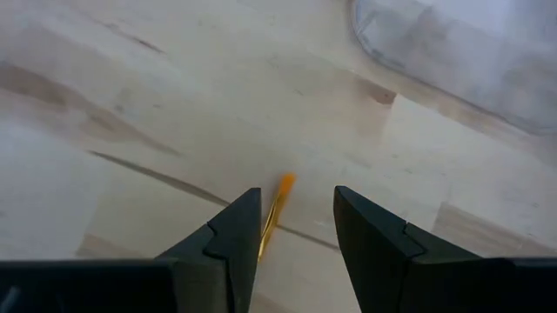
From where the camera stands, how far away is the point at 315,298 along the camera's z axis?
13.6cm

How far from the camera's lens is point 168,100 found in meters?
0.134

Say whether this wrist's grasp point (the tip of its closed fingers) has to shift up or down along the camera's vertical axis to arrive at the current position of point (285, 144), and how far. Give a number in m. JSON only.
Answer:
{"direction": "up", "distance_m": 0.024}

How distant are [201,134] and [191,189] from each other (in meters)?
0.026

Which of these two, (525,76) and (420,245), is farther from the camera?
(525,76)

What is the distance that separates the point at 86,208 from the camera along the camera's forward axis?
125 mm

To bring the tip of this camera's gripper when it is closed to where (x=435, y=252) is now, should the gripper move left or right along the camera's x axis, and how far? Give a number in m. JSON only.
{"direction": "right", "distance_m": 0.023}

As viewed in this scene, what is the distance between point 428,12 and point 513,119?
77 millimetres

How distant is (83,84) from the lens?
0.130m

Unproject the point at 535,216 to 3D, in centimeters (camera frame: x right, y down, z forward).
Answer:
(14.3, 3.4, 15.6)

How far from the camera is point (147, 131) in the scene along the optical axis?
13.2cm

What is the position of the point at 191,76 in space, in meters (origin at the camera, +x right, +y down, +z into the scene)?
(-0.042, -0.038, 0.137)

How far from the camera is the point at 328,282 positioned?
137mm

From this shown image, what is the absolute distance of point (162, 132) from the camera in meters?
0.133

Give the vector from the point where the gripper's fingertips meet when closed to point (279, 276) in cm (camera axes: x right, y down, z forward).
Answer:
(-1.0, 3.9, 2.5)

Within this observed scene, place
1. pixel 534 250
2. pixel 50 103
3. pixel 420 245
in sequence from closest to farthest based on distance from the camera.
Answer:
pixel 420 245
pixel 50 103
pixel 534 250

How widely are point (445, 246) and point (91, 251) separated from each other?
136mm

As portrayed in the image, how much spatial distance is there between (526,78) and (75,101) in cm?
23.9

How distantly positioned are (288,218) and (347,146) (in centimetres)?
4.7

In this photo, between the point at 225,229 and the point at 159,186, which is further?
the point at 159,186

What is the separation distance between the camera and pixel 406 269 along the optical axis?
0.059 metres

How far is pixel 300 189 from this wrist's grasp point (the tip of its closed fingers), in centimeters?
3.0

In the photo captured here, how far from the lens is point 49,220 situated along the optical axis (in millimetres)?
123

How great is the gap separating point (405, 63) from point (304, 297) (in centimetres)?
13.1

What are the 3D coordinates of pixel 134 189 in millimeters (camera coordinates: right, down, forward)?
(-65, 16, 129)

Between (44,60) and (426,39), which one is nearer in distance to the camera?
(44,60)

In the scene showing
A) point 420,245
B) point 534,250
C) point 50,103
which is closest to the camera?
point 420,245
